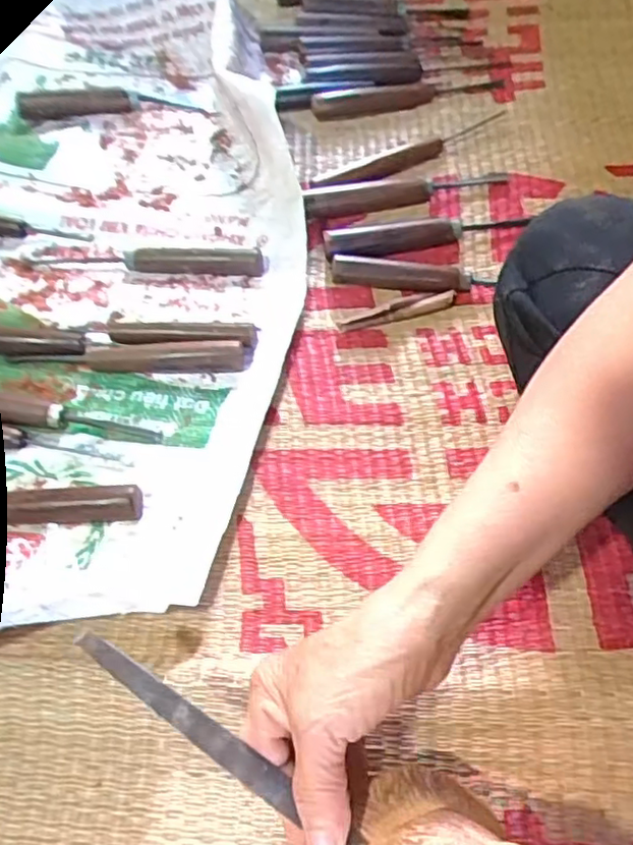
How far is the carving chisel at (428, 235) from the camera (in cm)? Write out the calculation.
Opposite edges: (323, 246), (528, 223)
Actual span ≈ 16.3 cm
Apparent span = √((528 − 323)² + (246 − 223)²) = 206 px
Focal length ≈ 670 px
Depth = focal length × actual span / apparent span = 670 × 16.3 / 206 = 53.0 cm
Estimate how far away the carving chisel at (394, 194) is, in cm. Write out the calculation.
Opposite edges: (303, 206), (509, 180)
Actual span ≈ 16.9 cm
Apparent span = √((509 − 303)² + (206 − 180)²) = 208 px
Depth = focal length × actual span / apparent span = 670 × 16.9 / 208 = 54.4 cm
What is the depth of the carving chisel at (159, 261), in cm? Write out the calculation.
Opposite edges: (25, 261), (264, 261)
Actual span ≈ 18.5 cm
Apparent span = 264 − 25 = 239 px
Depth = focal length × actual span / apparent span = 670 × 18.5 / 239 = 51.9 cm
